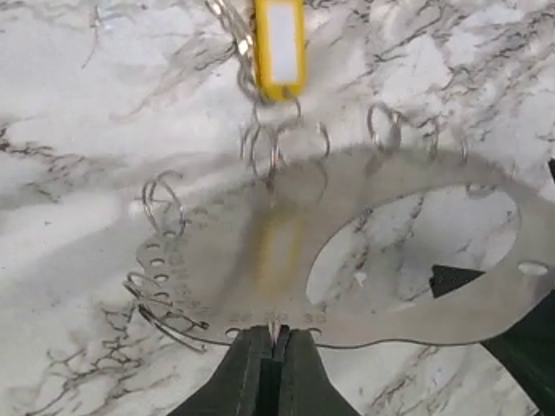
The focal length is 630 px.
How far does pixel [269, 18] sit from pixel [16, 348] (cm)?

15.4cm

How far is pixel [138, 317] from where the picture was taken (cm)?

24.6cm

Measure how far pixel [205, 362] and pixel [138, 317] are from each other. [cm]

3.9cm

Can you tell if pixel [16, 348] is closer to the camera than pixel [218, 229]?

yep

